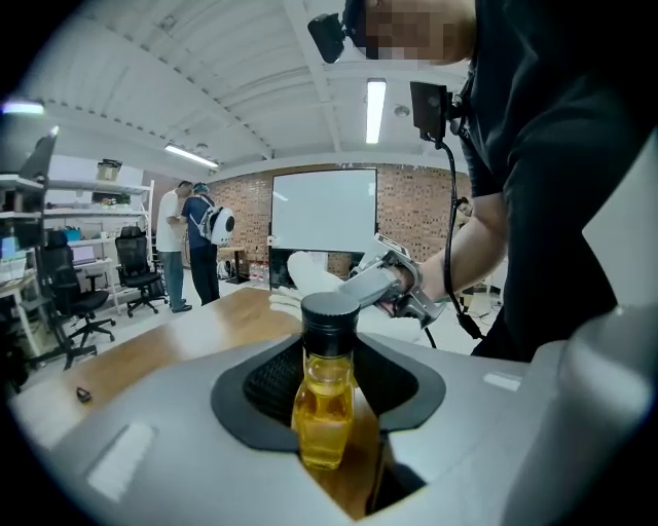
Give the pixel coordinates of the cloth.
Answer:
(305, 270)

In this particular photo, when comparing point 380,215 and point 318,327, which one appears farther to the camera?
point 380,215

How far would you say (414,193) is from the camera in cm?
263.5

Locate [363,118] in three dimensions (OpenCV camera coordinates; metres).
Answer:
(0.559, -2.290, 1.967)

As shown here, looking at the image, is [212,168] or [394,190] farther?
[212,168]

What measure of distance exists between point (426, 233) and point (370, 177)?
190.6cm

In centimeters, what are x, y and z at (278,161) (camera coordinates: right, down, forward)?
(-112.3, -217.7, 302.0)

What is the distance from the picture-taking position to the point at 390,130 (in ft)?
7.17

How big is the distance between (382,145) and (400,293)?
139.63 inches

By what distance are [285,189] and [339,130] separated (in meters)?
1.80

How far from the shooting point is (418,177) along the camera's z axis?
257.6 centimetres

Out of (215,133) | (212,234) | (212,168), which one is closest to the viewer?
(212,234)

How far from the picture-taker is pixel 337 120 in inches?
81.04

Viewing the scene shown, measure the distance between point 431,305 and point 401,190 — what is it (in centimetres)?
312.7

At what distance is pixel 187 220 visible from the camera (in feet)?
4.42

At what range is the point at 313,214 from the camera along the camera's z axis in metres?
1.66

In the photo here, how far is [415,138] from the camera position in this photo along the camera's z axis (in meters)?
2.25

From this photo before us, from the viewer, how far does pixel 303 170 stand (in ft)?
9.71
